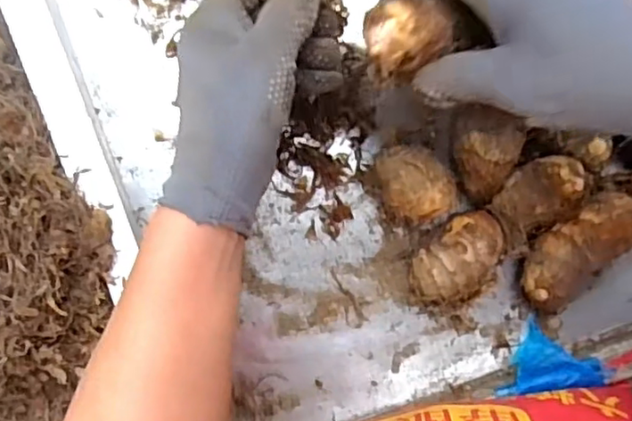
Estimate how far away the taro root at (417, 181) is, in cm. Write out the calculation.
Opposite edges: (374, 185), (457, 186)
Physical size ~ 5.2 cm
Size in pixels = sqrt((457 - 374)**2 + (186 - 185)**2) = 83 px
Focal length ~ 620 px
Distance from the camera = focal length * physical size / size in pixels = 620 * 5.2 / 83 = 38.8 cm
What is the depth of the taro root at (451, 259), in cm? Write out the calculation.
Opposite edges: (415, 300), (500, 225)
Physical size ~ 7.2 cm
Size in pixels = sqrt((500 - 415)**2 + (300 - 225)**2) = 113 px
Distance from the camera = focal length * physical size / size in pixels = 620 * 7.2 / 113 = 39.5 cm
